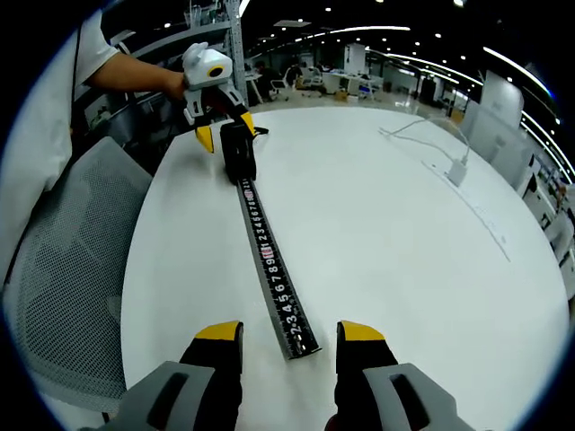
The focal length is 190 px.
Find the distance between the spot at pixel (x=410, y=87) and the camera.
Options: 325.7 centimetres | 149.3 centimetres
325.7 centimetres
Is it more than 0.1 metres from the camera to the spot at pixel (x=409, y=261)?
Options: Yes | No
Yes
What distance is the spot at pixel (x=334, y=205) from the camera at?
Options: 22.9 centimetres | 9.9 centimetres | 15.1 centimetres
22.9 centimetres
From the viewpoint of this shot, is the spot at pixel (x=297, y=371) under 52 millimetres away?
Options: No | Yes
No
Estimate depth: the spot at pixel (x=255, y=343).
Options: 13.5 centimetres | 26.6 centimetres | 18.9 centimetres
13.5 centimetres
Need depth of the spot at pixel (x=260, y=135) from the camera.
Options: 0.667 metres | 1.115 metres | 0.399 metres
0.399 metres
